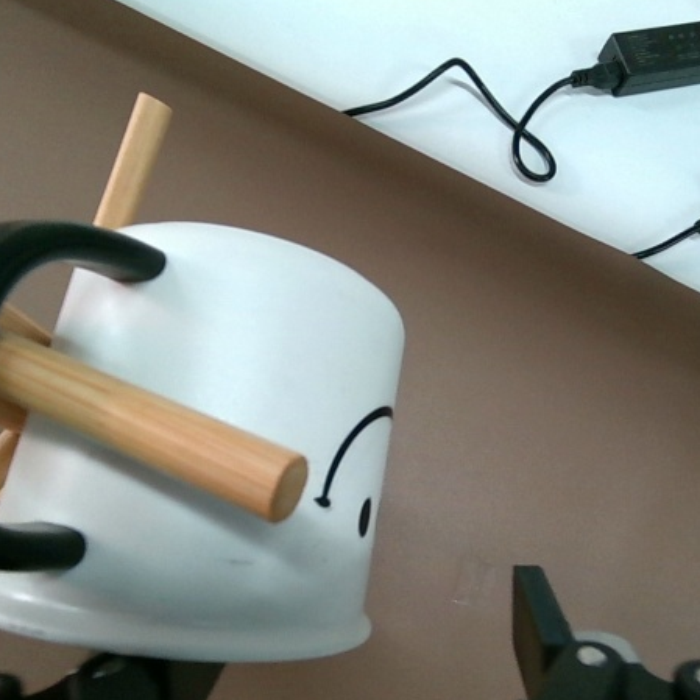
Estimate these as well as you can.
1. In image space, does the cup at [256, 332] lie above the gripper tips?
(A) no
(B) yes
(B)
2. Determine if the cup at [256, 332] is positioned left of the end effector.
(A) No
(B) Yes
(B)
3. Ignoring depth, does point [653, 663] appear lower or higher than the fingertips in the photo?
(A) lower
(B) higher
(A)
